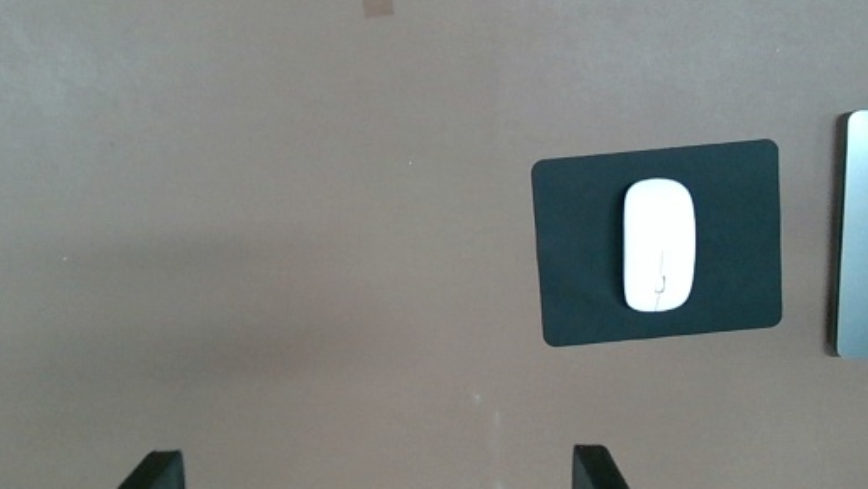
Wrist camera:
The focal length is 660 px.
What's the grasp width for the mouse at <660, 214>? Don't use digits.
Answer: six centimetres
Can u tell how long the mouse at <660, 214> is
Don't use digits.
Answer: eleven centimetres
